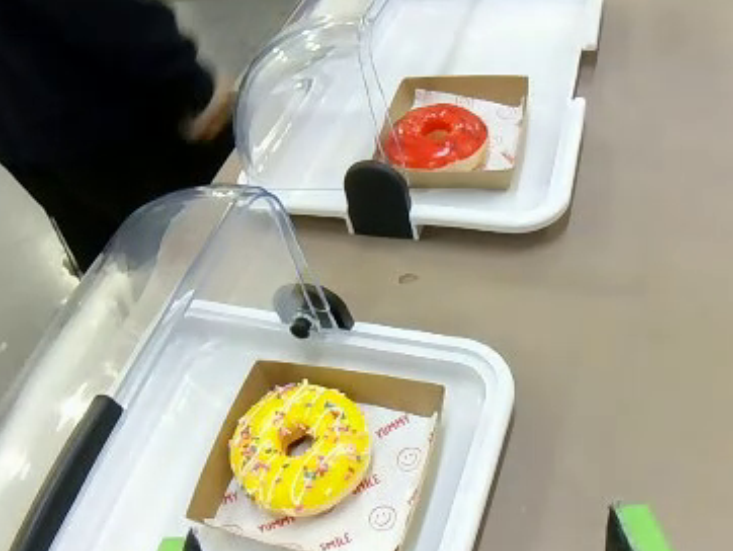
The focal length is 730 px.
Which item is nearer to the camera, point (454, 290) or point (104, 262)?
point (104, 262)

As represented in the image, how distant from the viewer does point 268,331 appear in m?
0.551

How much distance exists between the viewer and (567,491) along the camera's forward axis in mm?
442

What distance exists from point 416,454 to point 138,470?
0.207 metres

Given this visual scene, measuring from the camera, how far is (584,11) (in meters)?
0.798

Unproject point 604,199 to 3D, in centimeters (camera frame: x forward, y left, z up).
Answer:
(61.0, -20.5, 6.7)

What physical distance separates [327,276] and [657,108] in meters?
0.369

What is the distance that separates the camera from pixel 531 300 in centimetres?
55.1

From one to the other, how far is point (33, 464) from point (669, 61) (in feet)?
2.347

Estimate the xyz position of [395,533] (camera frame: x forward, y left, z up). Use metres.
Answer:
(0.438, -0.018, -0.161)

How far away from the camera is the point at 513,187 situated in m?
0.617

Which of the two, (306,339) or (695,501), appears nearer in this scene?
(695,501)

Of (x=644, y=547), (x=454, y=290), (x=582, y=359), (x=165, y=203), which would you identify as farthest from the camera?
(x=454, y=290)

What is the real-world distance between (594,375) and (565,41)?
43.1cm

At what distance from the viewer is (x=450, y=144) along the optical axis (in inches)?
25.10

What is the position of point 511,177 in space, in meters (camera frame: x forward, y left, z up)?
(0.609, -0.122, 0.084)

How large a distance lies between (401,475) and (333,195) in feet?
0.883

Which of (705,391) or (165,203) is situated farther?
(705,391)

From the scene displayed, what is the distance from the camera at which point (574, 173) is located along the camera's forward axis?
2.080 feet

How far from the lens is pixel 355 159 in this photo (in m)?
0.689

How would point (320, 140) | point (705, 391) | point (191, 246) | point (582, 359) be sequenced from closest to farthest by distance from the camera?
point (191, 246) < point (705, 391) < point (582, 359) < point (320, 140)

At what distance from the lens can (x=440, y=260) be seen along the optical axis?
1.959 ft

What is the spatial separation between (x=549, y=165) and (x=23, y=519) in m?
0.511
